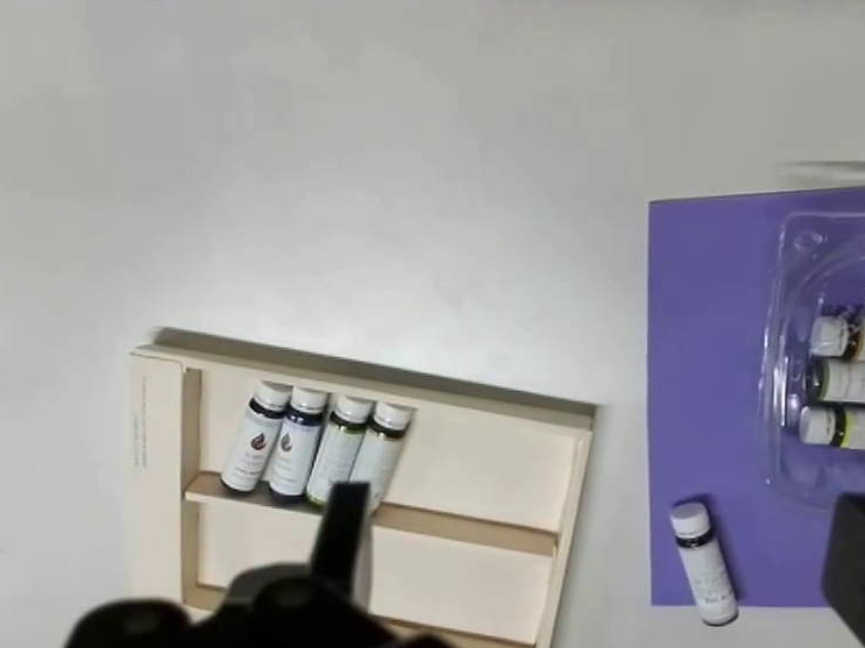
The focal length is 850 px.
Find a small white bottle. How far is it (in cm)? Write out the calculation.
Position in the image: (706, 569)
Opposite edges: (685, 502), (723, 625)
Size in pixels = sqrt((723 - 685)^2 + (625 - 502)^2) = 129 px
True size ≈ 8.2 cm
Distance = focal length * true size / size in pixels = 850 * 8.2 / 129 = 54.0 cm
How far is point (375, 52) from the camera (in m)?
0.474
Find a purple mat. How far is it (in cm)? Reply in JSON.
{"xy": [696, 349], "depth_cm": 50.2}
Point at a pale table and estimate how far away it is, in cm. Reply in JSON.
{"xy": [417, 208], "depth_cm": 49.8}
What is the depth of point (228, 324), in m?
0.537
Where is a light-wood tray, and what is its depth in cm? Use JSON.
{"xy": [462, 527], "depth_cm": 55.0}
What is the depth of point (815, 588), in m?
0.541
